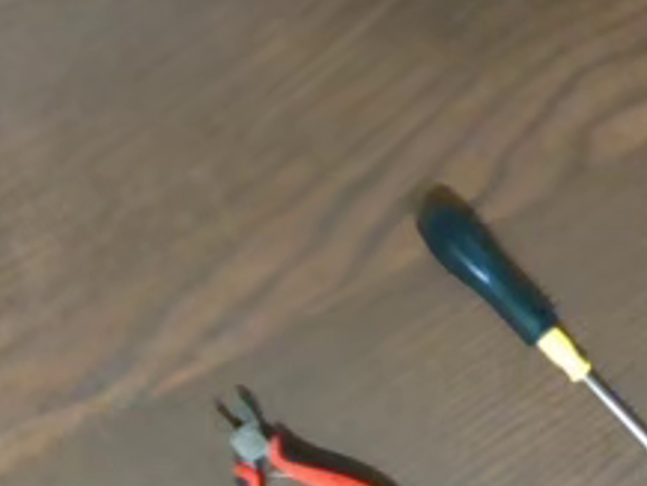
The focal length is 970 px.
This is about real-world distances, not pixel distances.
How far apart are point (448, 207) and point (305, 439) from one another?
0.121m

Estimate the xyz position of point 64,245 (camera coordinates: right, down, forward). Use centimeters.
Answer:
(-11.6, 0.2, 45.8)

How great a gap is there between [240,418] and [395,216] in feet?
0.375

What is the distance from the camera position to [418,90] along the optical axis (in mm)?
456

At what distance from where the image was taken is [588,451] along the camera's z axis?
0.408 metres

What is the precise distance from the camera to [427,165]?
17.60 inches

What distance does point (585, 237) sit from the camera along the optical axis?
0.431 m

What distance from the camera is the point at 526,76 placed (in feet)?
1.483

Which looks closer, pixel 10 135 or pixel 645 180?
pixel 645 180

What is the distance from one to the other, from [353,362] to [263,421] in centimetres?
4.7

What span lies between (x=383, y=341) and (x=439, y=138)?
98mm

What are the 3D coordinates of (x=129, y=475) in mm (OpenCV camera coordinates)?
(-84, 102, 430)

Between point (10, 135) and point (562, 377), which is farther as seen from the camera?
point (10, 135)

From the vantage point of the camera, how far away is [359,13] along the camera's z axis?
0.469 meters

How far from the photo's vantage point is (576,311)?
42.3 centimetres

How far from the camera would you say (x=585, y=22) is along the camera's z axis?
0.455 m

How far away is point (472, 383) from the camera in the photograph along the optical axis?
1.382 feet

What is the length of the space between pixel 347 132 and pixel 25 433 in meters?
0.198

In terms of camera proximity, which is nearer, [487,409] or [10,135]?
[487,409]

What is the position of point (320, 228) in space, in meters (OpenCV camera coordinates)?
(0.000, -0.006, 0.446)

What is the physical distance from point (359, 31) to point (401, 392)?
171 millimetres
